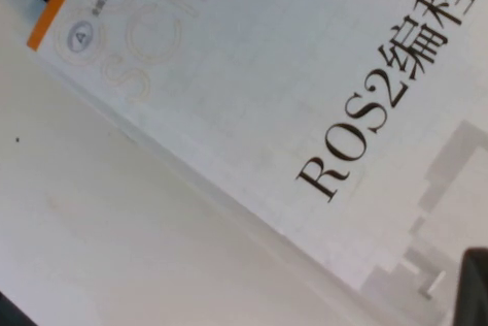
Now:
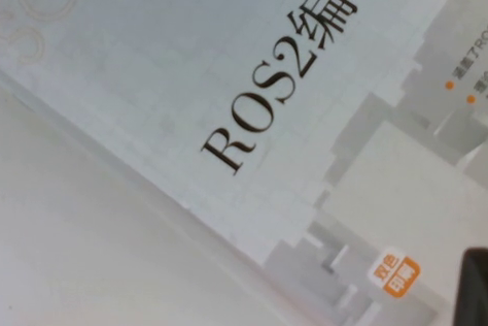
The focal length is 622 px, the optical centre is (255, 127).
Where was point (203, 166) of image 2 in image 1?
[298, 194]
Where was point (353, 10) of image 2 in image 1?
[444, 42]
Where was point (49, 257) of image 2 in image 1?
[150, 284]
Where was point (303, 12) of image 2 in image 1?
[393, 46]
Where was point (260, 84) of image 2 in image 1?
[353, 114]
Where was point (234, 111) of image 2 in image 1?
[327, 141]
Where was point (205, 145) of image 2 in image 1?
[300, 174]
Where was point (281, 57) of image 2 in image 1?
[372, 88]
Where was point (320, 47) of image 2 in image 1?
[411, 78]
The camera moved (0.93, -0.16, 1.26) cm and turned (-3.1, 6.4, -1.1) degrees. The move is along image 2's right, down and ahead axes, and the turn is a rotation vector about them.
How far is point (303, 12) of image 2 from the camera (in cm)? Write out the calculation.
In image 1: (393, 46)
Lens distortion: small
Without the rotation = (393, 46) rotated by (3.1, -6.4, 1.1) degrees = (324, 15)
Disparity in x = 324 - 303 = 21 px
Pixels from centre = 324 - 255 = 69 px
Depth = (focal length × move right - pixels from centre × move ahead) / disparity = (622 × 0.93 - 69 × 1.26) / 21 = (578.46 - 86.94) / 21 = 491.52 / 21 = 23.4 cm
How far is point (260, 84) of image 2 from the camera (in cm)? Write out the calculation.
In image 1: (353, 114)
Lens distortion: small
Without the rotation = (353, 114) rotated by (3.1, -6.4, 1.1) degrees = (283, 82)
Disparity in x = 283 - 260 = 23 px
Pixels from centre = 283 - 255 = 28 px
Depth = (focal length × move right - pixels from centre × move ahead) / disparity = (622 × 0.93 - 28 × 1.26) / 23 = (578.46 - 35.28) / 23 = 543.18 / 23 = 23.6 cm
